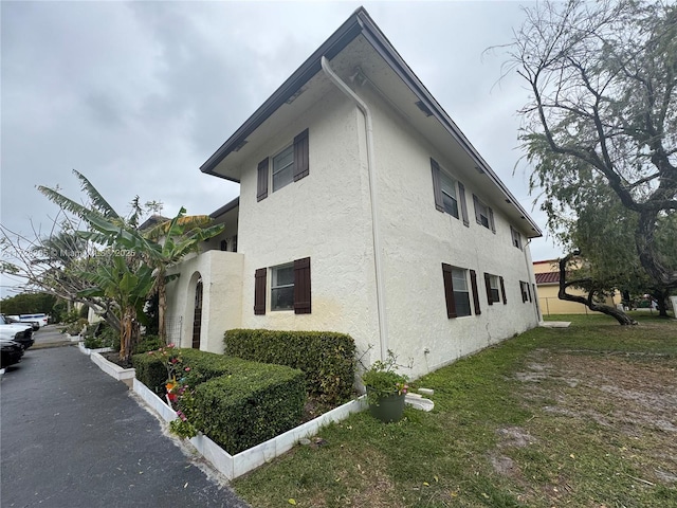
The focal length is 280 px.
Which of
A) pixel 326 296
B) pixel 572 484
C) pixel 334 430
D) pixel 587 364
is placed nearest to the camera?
pixel 572 484

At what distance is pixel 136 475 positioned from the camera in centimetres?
313

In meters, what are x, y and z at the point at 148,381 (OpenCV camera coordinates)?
(-3.93, 2.63, 5.78)

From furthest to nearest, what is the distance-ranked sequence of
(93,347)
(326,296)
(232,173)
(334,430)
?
(93,347) → (232,173) → (326,296) → (334,430)

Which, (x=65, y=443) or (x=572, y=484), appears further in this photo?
(x=65, y=443)

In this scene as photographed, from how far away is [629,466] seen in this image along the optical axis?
2822 mm

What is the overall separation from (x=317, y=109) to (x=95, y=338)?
48.4 feet

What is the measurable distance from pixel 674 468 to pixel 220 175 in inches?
426

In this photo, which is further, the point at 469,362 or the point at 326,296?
the point at 469,362

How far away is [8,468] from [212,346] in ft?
12.1

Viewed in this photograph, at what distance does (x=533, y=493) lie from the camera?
2.49 meters

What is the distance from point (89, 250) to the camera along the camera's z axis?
10.7 metres

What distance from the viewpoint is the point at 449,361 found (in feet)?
22.7

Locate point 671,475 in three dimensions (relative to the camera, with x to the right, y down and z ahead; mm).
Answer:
(3171, 2112, 2664)

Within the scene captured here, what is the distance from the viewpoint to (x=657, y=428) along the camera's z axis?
359 cm

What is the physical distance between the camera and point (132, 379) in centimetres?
742

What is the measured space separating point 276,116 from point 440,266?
222 inches

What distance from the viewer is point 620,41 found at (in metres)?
6.60

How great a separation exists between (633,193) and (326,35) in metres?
9.87

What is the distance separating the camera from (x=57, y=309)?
3488 cm

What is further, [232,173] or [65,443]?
[232,173]

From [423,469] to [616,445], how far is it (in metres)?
2.34

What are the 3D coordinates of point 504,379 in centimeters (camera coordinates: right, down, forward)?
(347, 263, 586)
